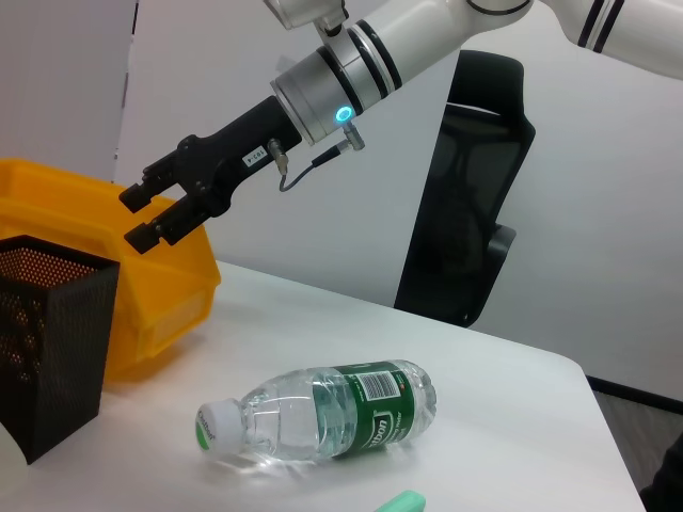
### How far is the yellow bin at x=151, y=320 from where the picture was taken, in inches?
18.2 inches

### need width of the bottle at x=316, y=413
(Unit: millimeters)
58 millimeters

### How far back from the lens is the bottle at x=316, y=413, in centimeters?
41.5 centimeters

